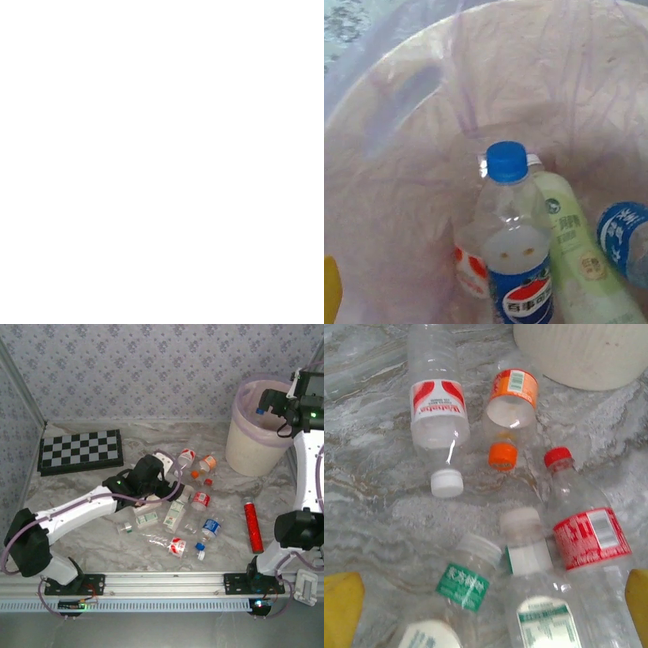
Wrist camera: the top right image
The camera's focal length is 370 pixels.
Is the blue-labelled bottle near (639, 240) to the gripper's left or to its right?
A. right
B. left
A
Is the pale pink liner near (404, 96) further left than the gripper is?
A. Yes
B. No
A
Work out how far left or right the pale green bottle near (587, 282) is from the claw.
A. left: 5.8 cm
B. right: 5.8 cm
B
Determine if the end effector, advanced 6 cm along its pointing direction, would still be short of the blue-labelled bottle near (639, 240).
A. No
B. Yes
B
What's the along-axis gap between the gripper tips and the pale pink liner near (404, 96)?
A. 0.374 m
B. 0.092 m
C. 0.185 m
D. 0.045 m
C
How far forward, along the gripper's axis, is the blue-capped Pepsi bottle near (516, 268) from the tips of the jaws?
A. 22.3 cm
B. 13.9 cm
B
